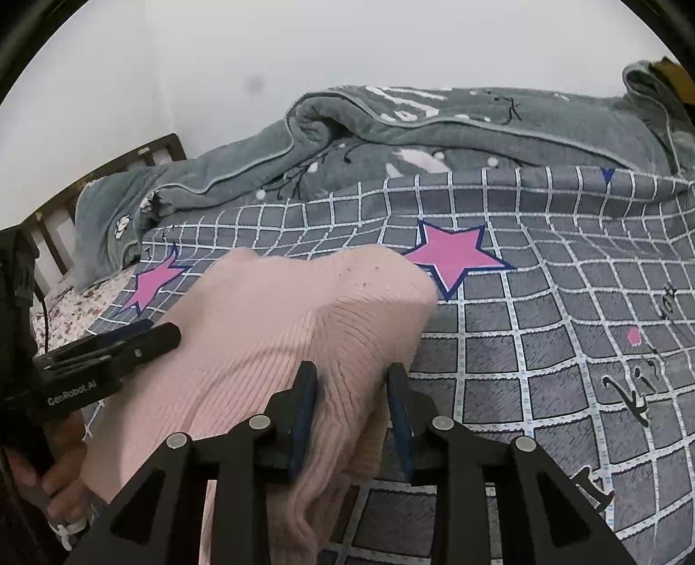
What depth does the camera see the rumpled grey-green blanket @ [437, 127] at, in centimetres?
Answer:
34.4
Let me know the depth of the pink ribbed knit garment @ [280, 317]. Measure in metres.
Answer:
0.178
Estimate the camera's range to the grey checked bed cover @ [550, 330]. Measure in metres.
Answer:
0.162
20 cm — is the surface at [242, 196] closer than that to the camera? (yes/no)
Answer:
no
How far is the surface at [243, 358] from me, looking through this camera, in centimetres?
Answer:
14.8
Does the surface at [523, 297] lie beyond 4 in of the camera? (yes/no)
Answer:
yes
